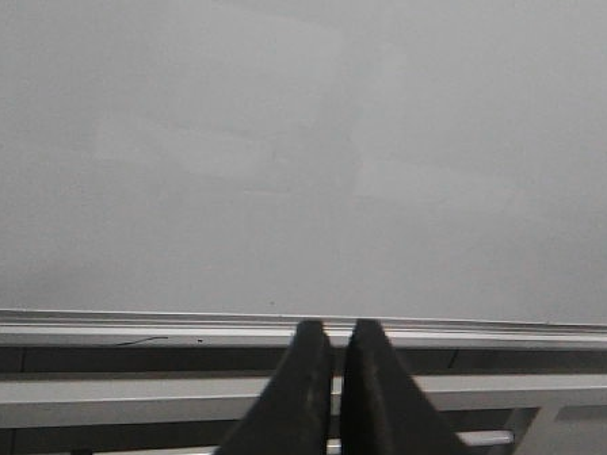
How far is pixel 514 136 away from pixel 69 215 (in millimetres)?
219

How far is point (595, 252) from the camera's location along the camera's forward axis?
0.41 metres

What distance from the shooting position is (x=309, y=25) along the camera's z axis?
0.913 feet

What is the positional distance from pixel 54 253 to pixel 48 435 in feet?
0.42

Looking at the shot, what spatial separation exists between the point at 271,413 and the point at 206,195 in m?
0.24

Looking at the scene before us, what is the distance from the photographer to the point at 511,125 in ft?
1.10

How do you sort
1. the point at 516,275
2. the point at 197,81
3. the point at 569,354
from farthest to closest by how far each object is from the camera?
1. the point at 569,354
2. the point at 516,275
3. the point at 197,81

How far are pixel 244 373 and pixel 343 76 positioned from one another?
0.636ft

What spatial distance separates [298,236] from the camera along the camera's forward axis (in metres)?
0.34

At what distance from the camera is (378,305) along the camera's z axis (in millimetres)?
384

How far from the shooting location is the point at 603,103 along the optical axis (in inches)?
13.46

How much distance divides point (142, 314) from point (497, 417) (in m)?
0.28

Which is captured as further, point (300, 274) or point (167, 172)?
point (300, 274)

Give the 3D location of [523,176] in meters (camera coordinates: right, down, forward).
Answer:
(0.120, -0.027, 0.357)

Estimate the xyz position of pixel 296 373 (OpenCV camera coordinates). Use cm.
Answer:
(-0.1, 2.0, 9.3)

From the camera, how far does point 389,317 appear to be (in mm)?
392

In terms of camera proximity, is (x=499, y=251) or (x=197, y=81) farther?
(x=499, y=251)

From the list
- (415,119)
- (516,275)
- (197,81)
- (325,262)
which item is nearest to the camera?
(197,81)

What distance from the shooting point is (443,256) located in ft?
1.23

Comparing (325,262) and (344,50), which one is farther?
(325,262)

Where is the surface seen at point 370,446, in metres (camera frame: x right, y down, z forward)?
(0.008, 0.025, 0.078)

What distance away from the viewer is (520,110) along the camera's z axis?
0.33 metres

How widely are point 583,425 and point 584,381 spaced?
0.06 m
